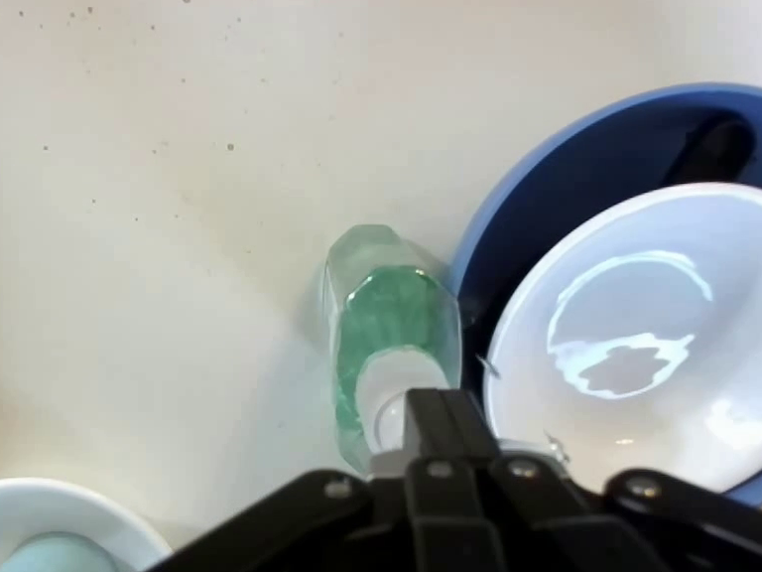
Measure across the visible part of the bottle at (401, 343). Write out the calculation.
Actual size ≈ 4.2 cm
Edges: (331, 354), (460, 335)
Apparent size = √((460 − 331)² + (354 − 335)²) = 130 px
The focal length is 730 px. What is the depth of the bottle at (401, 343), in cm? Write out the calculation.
Distance from the camera = focal length × actual size ÷ apparent size = 730 × 4.2 ÷ 130 = 23.6 cm
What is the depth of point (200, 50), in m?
0.293
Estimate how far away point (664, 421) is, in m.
0.311
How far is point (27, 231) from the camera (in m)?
0.315
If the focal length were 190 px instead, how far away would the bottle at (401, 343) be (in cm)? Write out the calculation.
Distance from the camera = focal length × actual size ÷ apparent size = 190 × 4.2 ÷ 130 = 6.1 cm
